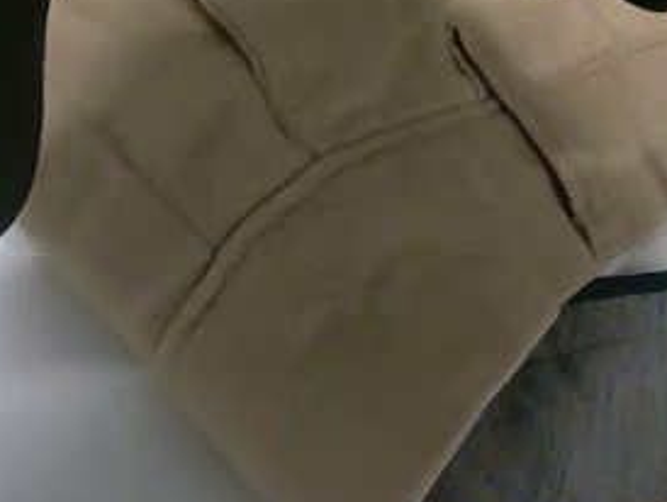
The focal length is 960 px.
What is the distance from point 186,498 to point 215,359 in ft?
0.12

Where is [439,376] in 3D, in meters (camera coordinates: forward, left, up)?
(0.171, -0.019, -0.022)

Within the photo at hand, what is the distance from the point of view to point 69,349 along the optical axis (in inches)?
8.15

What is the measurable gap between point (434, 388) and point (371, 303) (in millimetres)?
19

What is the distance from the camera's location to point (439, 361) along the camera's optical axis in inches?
6.78

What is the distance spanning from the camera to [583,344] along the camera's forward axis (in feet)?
0.74

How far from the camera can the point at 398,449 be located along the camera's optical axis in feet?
0.56

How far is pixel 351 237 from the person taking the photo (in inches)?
7.22

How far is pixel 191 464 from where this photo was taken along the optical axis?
20.2 centimetres

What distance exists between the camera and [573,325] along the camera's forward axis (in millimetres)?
227

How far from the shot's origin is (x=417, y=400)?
0.17 metres

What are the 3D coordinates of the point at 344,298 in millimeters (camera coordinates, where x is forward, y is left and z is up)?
(176, -2, -8)

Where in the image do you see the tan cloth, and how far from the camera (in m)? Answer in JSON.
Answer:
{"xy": [376, 266], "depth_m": 0.181}

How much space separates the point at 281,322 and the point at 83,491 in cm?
5.6
